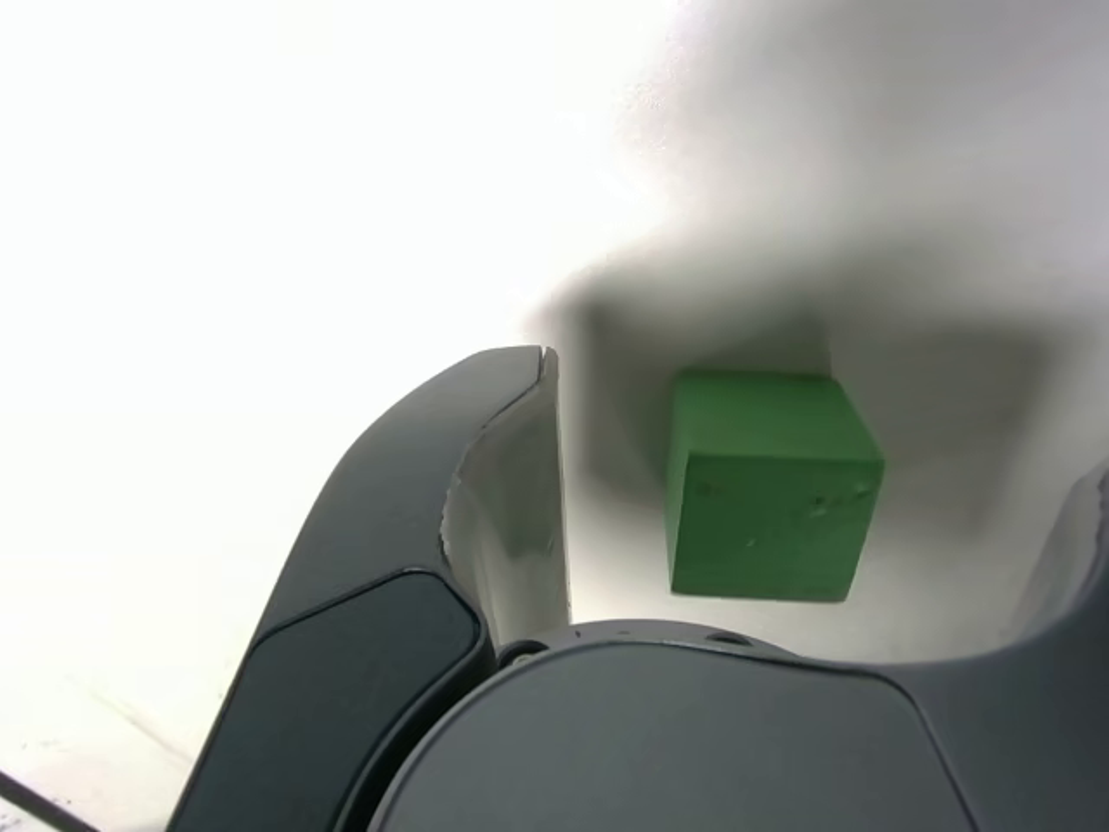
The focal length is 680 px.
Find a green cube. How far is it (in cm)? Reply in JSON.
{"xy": [766, 481], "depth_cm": 14.2}
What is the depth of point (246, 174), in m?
0.160
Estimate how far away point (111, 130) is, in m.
0.158
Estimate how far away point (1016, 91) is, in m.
0.136
